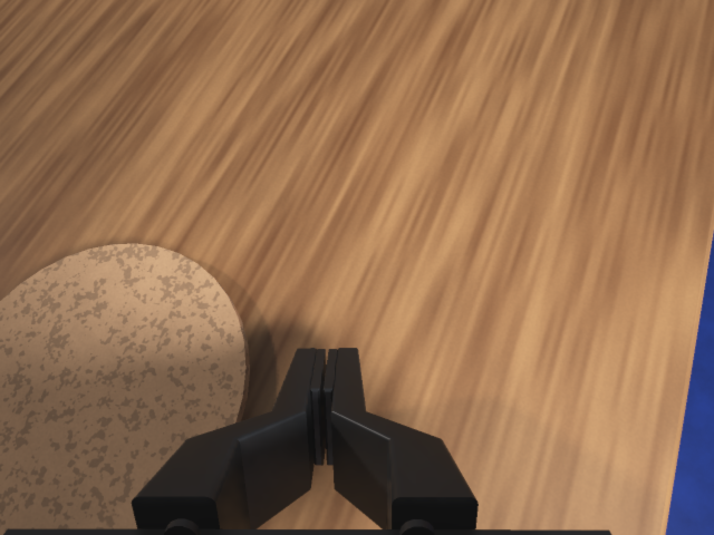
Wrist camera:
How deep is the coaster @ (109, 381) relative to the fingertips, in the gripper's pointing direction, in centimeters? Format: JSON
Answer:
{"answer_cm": 0.9}
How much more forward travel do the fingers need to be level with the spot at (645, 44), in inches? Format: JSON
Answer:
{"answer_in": 3.5}
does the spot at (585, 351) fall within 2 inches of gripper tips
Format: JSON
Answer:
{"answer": false}
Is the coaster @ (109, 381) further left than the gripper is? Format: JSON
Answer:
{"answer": true}
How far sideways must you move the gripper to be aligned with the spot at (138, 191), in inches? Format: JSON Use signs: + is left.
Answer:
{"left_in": 2.8}
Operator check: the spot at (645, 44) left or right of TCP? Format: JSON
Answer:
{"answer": "right"}
